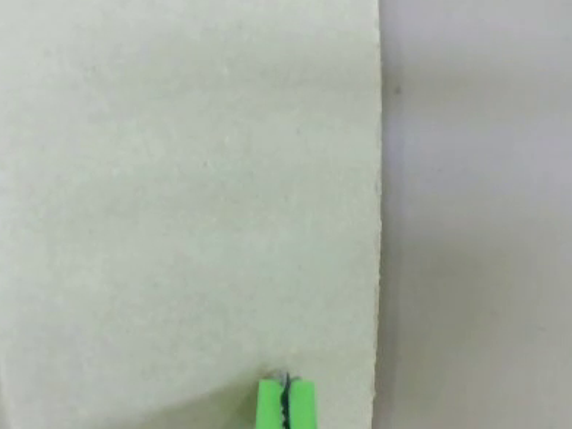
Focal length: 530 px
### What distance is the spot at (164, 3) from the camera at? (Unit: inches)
About 4.7 inches

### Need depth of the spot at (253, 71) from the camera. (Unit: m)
About 0.138 meters

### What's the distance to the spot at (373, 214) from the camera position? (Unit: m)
About 0.175 meters

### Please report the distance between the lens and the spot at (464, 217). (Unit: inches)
About 7.2 inches

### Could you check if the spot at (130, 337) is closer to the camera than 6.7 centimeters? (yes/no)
No

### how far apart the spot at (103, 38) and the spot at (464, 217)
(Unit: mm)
About 134 millimeters

